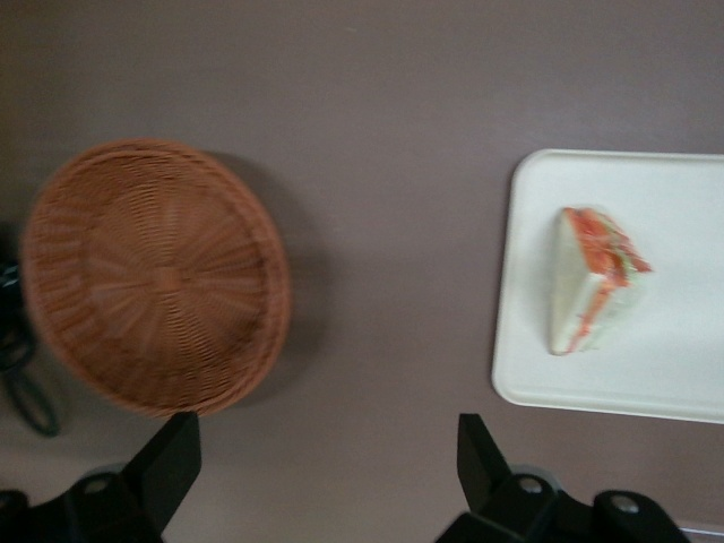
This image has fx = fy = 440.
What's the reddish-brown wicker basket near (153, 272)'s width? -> 288mm.
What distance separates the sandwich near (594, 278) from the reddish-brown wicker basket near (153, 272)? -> 442mm.
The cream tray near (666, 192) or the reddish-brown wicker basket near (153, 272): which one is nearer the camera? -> The cream tray.
